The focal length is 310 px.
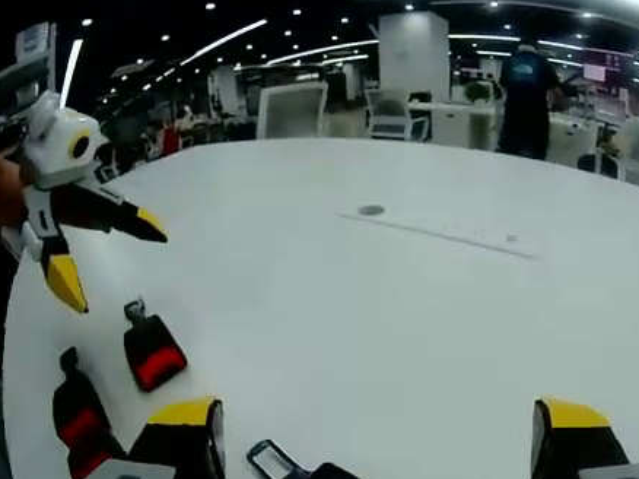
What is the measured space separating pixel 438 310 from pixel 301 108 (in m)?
1.522

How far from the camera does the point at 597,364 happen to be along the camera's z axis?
0.160 m

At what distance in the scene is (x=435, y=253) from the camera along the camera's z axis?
0.350m

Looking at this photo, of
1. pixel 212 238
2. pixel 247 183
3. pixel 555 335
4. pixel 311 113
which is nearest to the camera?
pixel 555 335

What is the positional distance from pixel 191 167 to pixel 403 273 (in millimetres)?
1122

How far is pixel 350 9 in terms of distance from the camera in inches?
177.21

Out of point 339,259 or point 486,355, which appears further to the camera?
point 339,259

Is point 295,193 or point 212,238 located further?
point 295,193

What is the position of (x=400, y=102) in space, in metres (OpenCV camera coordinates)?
(0.735, -1.341, 2.717)

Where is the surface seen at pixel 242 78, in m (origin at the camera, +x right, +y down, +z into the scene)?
(-1.628, -3.224, 5.468)

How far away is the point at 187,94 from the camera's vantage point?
18.713 ft

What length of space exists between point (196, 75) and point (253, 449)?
704.5 cm

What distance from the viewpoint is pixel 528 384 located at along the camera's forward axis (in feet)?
0.554

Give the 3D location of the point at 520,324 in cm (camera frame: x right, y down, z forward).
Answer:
(17.7, 7.4, 22.4)

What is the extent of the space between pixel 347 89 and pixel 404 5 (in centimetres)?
195.1

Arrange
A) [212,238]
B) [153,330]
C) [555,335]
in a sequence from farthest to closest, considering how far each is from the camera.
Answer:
[212,238], [153,330], [555,335]

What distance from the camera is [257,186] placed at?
0.720 metres

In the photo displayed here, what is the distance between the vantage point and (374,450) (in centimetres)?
15.6

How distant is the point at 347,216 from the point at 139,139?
6.082 meters

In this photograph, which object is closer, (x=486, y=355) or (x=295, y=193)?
(x=486, y=355)

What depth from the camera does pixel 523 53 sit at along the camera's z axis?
1.999 metres

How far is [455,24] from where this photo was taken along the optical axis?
13.814 ft

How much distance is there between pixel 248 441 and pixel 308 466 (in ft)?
0.152
